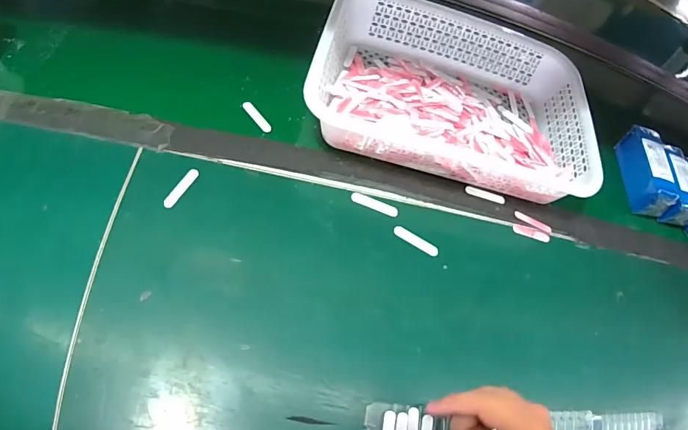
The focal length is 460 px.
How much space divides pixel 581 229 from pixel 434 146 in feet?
0.760

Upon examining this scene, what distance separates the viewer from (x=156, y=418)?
34.3 centimetres

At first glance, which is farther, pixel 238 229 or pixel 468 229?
pixel 468 229

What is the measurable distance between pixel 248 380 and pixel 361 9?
0.490 metres

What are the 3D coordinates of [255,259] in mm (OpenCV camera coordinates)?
(-85, 43, 431)

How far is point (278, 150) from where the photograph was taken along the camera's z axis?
1.645 ft

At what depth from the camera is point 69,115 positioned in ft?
1.525

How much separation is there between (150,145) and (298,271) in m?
0.217

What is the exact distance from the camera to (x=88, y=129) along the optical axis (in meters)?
0.464

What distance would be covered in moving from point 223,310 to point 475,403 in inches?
9.30

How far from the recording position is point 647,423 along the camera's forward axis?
0.410 m

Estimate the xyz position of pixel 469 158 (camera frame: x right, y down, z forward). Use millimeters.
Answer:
(141, -63, 496)

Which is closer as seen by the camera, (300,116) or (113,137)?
(113,137)

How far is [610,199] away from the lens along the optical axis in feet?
1.928

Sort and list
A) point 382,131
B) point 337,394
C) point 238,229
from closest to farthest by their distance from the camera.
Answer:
point 337,394 → point 238,229 → point 382,131

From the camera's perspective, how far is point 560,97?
59.3cm

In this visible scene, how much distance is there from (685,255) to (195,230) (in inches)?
27.21

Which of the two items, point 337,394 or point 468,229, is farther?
point 468,229

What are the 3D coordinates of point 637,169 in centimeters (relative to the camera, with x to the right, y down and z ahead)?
(43.9, -6.8, 57.9)

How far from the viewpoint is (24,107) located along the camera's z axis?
454 mm

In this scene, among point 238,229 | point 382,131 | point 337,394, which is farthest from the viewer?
point 382,131

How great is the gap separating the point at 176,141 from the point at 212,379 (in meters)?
0.257

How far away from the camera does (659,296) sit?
509mm
